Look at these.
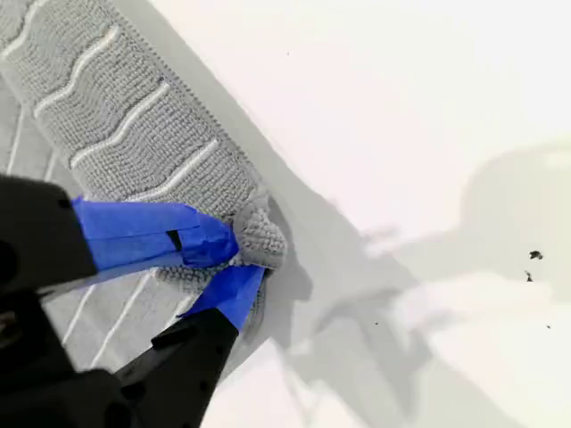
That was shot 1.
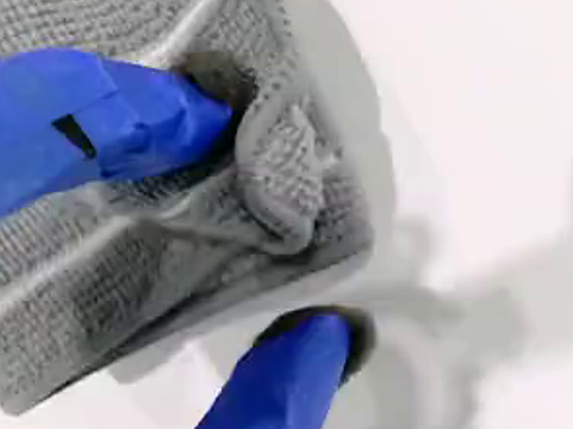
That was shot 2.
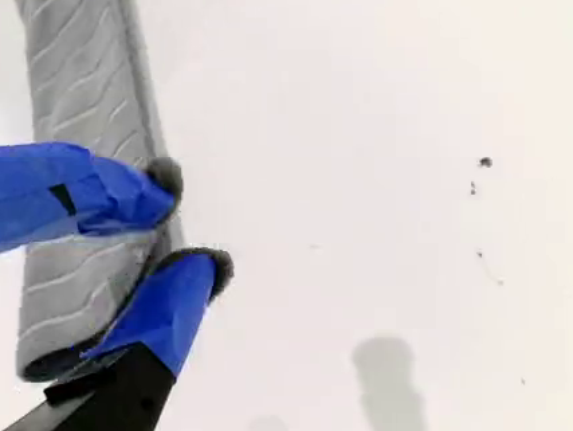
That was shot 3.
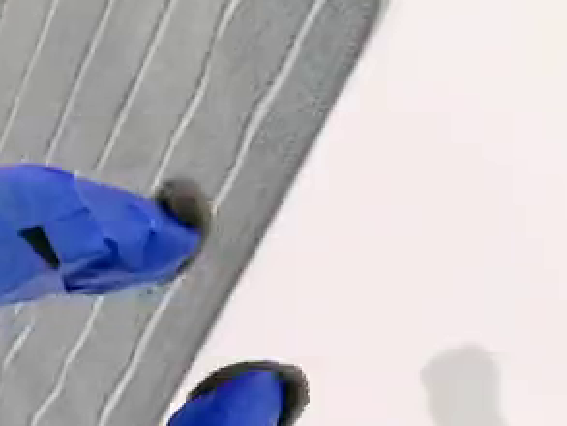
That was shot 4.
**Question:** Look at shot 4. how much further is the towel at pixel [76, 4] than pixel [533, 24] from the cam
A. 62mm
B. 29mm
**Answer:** A. 62mm

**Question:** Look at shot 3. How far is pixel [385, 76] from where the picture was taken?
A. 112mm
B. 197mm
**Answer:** B. 197mm

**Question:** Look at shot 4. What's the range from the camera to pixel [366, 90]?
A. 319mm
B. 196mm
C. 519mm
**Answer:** B. 196mm

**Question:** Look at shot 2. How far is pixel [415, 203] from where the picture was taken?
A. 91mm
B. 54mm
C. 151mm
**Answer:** C. 151mm

